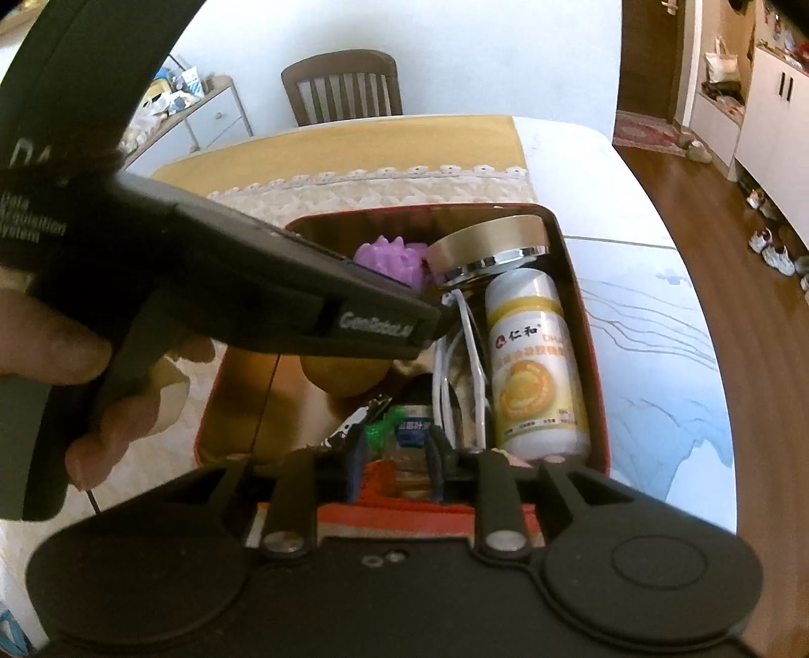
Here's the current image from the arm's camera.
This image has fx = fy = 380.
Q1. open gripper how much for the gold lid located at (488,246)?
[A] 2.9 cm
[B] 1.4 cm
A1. A

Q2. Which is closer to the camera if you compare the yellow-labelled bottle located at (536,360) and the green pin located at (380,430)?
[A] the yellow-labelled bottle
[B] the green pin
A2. A

